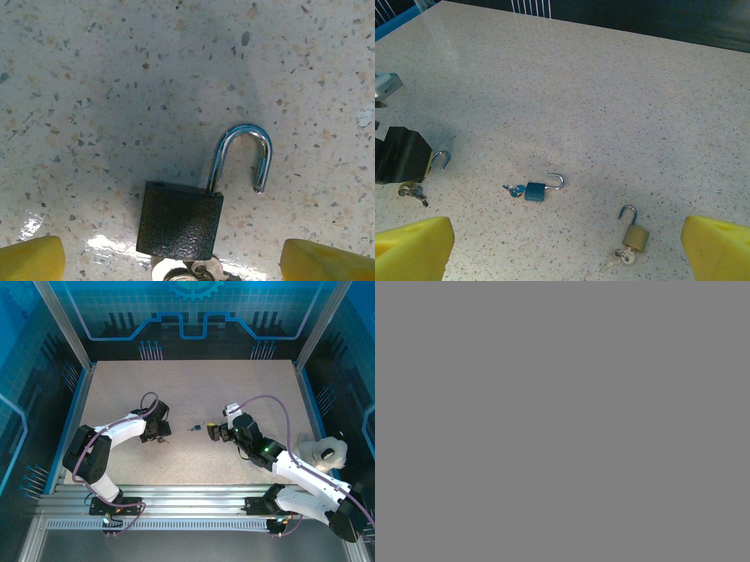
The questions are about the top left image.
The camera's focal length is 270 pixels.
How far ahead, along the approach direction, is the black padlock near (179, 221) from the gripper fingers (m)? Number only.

0.014

